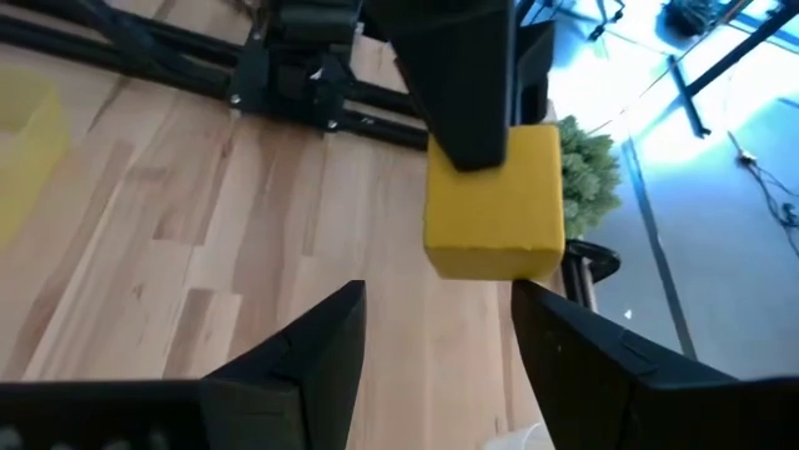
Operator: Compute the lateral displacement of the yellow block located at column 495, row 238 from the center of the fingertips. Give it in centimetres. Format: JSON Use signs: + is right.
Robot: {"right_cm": 1.0}
